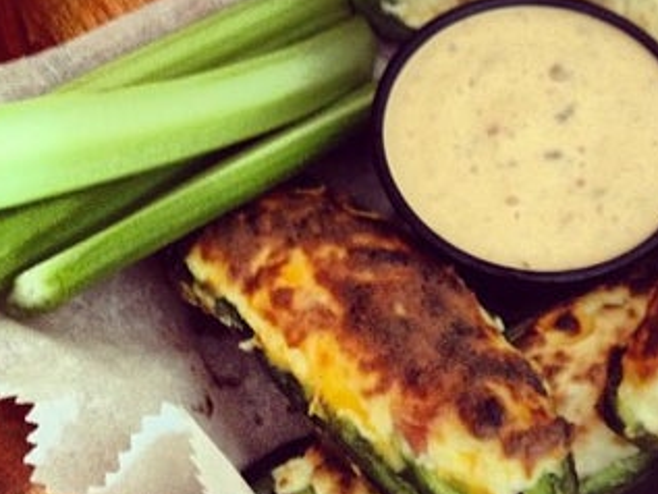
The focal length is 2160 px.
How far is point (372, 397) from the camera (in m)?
0.382
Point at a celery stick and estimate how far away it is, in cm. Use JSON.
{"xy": [90, 133], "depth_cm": 41.2}
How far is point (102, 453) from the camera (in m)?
0.380
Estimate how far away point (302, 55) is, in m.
0.445
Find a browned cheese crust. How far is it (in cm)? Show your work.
Position in the image: (376, 326)
Endpoints: (218, 223), (563, 451)
Apparent span = √((563 - 218)² + (451 - 223)²) = 414 px
Real span ≈ 7.5 cm
Depth = focal length · real span / apparent span = 2160 · 7.5 / 414 = 39.1 cm
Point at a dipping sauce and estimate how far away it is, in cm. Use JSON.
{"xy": [538, 135], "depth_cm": 43.2}
